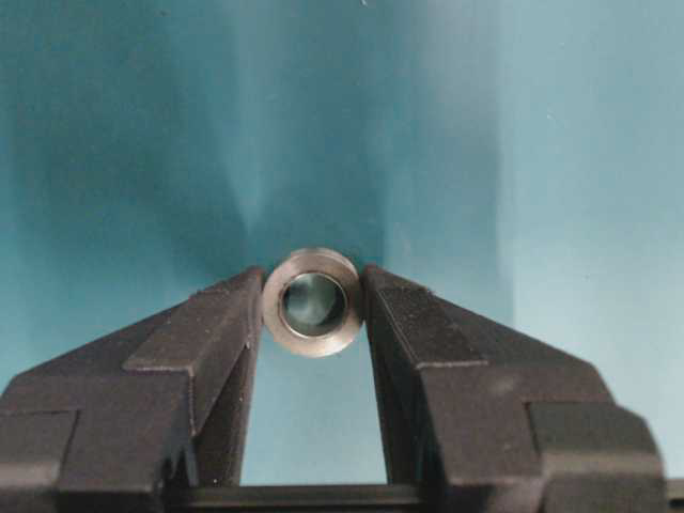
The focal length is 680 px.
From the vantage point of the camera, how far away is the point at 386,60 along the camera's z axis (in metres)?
0.150

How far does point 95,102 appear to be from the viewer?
0.151 m

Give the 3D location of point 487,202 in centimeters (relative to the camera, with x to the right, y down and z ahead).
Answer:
(3.6, -1.1, 15.4)

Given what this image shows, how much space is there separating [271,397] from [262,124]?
0.209 ft

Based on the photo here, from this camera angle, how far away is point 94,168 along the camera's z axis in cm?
15.3

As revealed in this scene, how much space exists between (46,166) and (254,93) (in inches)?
1.97

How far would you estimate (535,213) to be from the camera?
15.5 cm

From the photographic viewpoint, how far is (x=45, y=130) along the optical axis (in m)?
0.152

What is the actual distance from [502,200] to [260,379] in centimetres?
7.0

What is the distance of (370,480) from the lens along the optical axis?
0.169 metres

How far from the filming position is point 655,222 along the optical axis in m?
0.155

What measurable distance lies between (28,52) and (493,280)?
4.57 inches

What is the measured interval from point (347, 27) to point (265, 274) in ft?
0.189

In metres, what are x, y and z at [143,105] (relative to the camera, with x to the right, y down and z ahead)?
(-0.041, -0.033, 0.151)

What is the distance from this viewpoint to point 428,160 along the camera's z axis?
0.153 m

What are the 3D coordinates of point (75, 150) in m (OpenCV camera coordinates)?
(-0.057, -0.023, 0.153)

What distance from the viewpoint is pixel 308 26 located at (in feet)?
0.487
